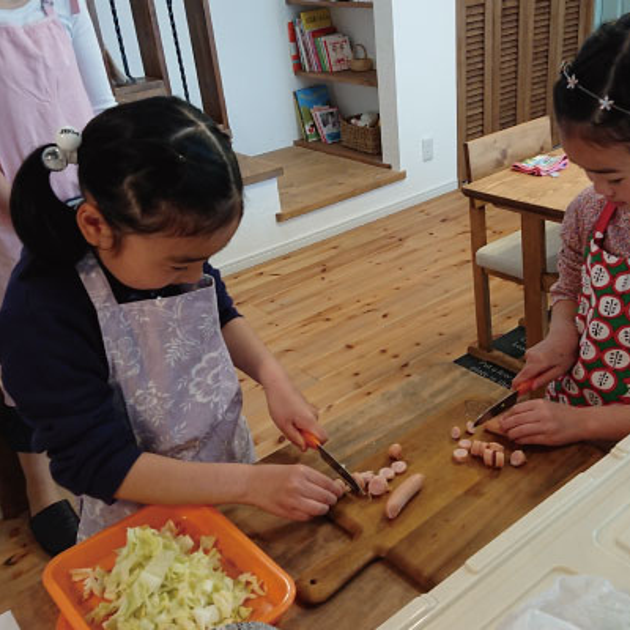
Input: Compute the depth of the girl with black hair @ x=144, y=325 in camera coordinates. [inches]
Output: It's 45.2 inches away.
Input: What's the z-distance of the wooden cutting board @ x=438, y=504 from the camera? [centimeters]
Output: Somewhere near 108.8 centimeters.
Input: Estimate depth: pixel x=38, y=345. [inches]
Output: Pixel x=38, y=345 sits about 41.0 inches away.
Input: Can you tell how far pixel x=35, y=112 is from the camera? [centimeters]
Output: Approximately 180.0 centimeters.
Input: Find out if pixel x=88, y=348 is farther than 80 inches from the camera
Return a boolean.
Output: false
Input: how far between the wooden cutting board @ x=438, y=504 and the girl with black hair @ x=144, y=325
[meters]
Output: Somewhere around 0.438 meters.
